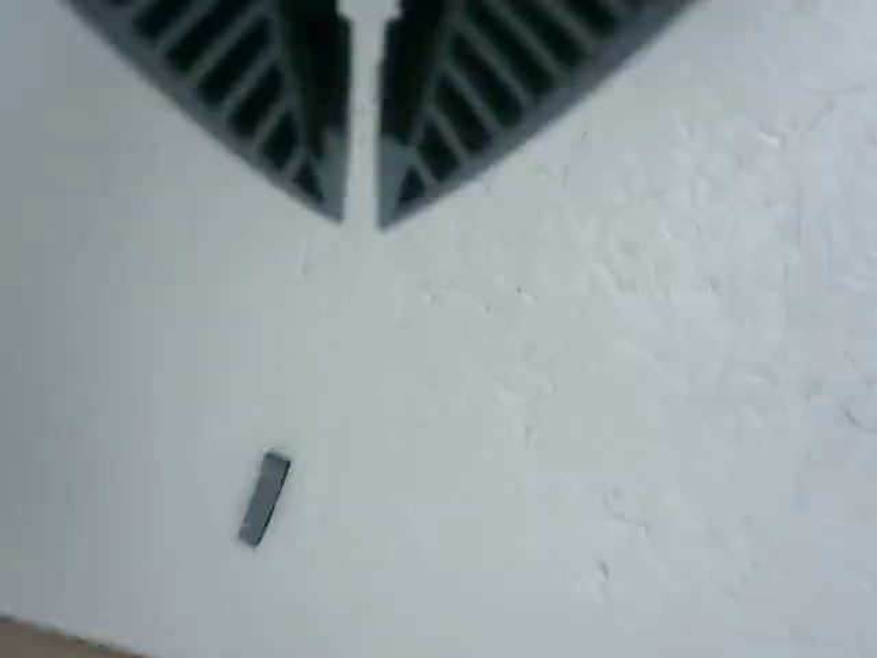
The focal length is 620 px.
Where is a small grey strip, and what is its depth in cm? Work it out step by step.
Location: (262, 498)
Opposite edges: (248, 546), (279, 453)
Apparent size = √((279 − 248)² + (546 − 453)²) = 98 px
True size ≈ 4.7 cm
Distance = focal length × true size / apparent size = 620 × 4.7 / 98 = 29.7 cm
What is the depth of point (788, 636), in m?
0.297
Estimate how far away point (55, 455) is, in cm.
31.7
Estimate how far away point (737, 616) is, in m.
0.300
